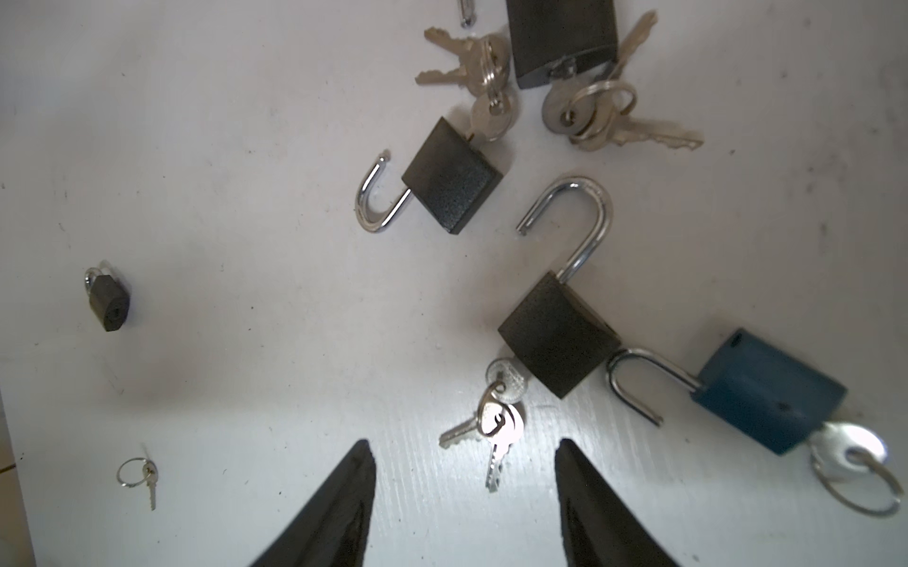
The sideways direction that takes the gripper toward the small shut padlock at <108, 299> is left.
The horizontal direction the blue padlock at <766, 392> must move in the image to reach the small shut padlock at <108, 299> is left.
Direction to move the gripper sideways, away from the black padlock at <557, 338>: left.
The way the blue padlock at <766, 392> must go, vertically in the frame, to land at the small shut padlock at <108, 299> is up.
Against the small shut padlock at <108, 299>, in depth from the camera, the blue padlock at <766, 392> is closer.
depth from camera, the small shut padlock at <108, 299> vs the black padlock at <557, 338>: farther
